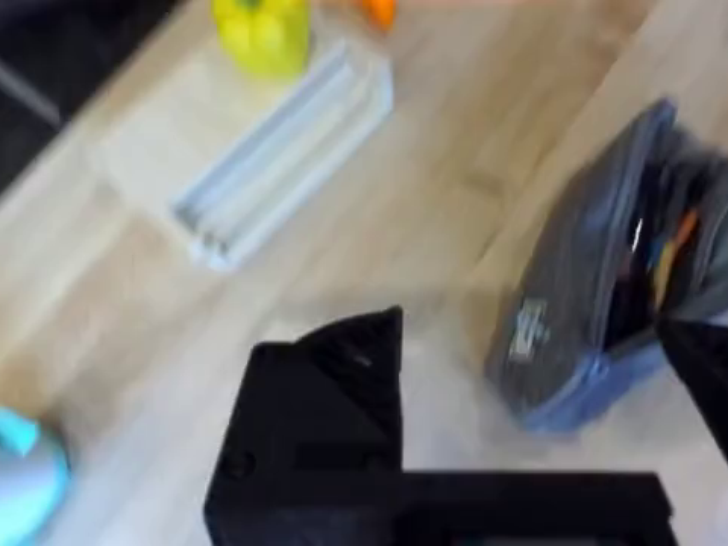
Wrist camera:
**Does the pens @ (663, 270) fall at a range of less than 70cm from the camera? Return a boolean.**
True

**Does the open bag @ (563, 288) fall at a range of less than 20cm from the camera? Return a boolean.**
False

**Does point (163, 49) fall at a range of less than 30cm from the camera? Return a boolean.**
False

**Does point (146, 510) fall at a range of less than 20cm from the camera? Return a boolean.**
False

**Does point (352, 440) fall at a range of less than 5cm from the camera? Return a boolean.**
False

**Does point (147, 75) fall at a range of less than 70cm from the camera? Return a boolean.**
True

